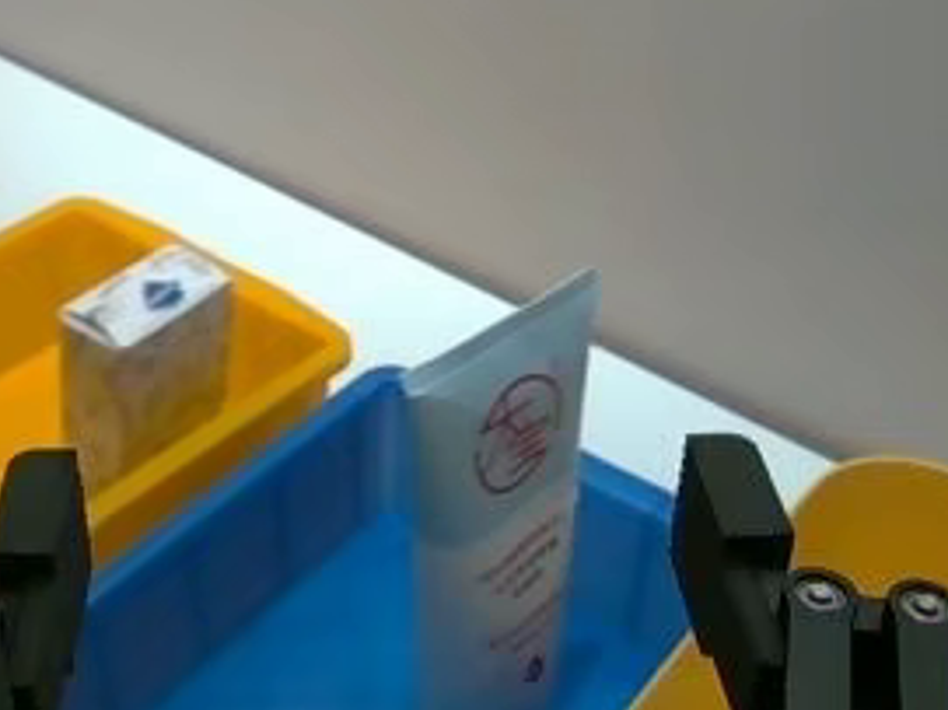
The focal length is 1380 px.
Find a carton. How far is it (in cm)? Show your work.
Location: (148, 368)
Edge pixels: (65, 417), (235, 289)
Apparent size = √((235 − 65)² + (417 − 289)²) = 213 px
Actual size ≈ 8.4 cm
Distance = focal length × actual size ÷ apparent size = 1380 × 8.4 ÷ 213 = 54.4 cm
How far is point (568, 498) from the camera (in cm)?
42.9
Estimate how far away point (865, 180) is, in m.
0.526
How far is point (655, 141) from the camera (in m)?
0.588
